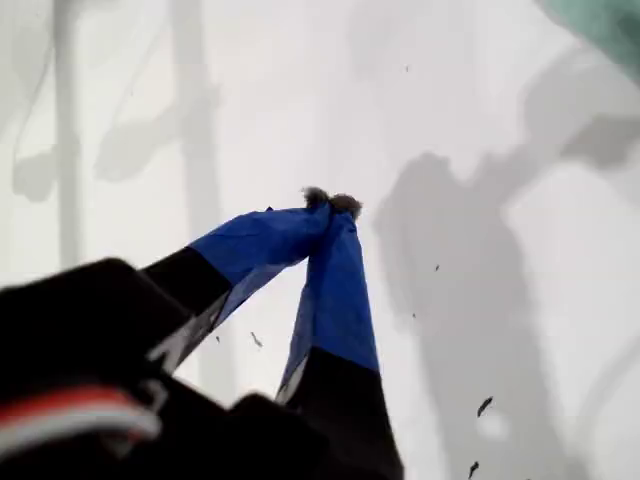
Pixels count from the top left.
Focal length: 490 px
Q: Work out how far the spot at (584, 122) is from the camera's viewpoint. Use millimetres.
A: 233 millimetres
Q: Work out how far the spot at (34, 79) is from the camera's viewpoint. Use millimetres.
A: 430 millimetres
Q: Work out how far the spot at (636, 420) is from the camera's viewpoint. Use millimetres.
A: 219 millimetres
